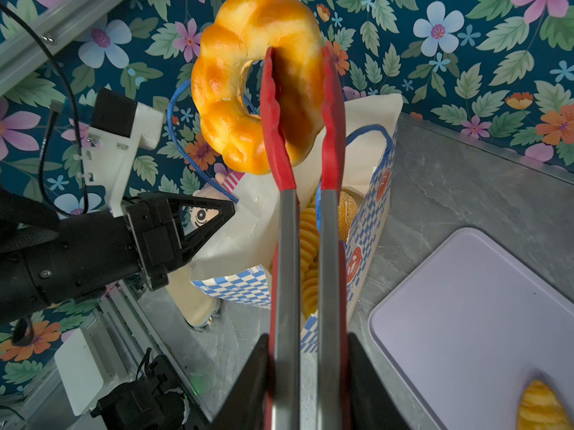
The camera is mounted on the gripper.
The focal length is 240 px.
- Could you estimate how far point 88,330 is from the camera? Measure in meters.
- 0.572 m
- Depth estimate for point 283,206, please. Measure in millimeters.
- 91 mm
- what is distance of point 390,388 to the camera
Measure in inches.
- 15.0 in
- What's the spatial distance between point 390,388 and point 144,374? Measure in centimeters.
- 46.9 cm
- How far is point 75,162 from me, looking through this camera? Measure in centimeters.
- 46.4 cm
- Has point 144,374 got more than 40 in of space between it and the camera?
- nope
